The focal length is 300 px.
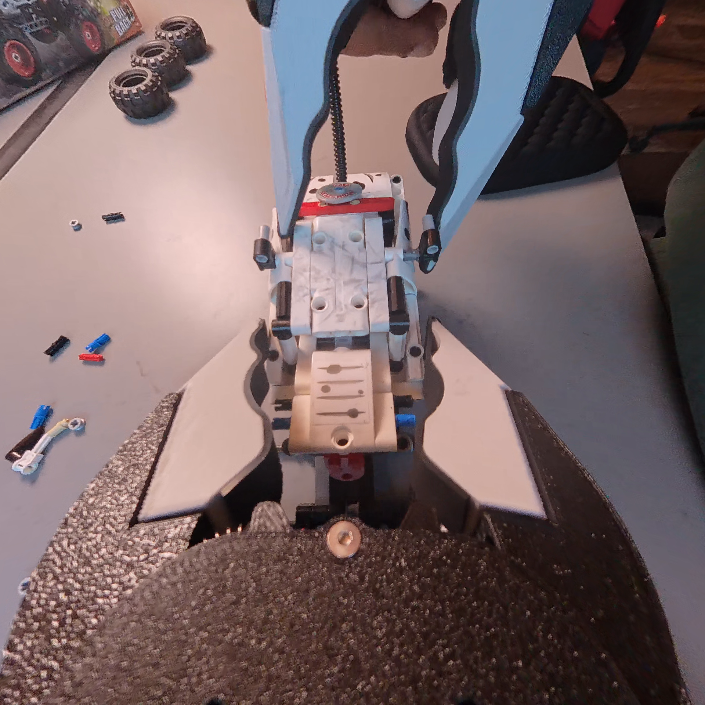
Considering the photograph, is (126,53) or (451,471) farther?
(126,53)

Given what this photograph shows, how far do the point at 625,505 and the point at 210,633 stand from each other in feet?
0.687

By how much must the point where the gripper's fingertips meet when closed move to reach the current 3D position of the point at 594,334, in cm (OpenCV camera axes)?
(16.4, 0.2, 4.8)

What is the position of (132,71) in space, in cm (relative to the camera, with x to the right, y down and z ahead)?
(-23.4, -29.9, 31.4)

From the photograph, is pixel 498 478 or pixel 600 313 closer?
pixel 498 478

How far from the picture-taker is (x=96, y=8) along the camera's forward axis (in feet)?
1.163

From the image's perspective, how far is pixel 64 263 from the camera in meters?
0.245

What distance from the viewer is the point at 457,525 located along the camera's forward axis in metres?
0.068

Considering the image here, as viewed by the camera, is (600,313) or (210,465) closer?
(210,465)

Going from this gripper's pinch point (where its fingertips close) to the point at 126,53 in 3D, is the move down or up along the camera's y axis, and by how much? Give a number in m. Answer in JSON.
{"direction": "up", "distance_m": 0.370}

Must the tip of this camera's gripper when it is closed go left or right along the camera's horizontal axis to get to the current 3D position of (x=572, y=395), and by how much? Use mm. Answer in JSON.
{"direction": "right", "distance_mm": 138}

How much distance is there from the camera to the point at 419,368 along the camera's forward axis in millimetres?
129

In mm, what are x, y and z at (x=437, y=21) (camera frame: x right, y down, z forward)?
(40, -156, 139)

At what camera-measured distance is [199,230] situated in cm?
25.4

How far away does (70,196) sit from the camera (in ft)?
0.907

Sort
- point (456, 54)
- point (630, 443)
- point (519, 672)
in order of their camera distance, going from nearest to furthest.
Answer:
1. point (519, 672)
2. point (456, 54)
3. point (630, 443)

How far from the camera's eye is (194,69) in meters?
0.360

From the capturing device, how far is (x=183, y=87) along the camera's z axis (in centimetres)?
34.4

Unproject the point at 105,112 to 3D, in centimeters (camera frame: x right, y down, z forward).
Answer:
(-27.6, -26.8, 33.0)

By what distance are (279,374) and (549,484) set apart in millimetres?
104

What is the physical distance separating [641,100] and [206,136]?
7.054 ft

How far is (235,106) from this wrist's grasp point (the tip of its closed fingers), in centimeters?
33.4

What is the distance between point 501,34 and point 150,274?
256mm

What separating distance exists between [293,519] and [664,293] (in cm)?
29.2

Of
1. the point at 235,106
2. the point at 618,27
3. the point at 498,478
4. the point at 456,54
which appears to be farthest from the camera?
the point at 618,27

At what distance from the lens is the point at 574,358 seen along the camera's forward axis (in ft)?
0.638

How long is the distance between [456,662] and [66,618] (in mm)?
59
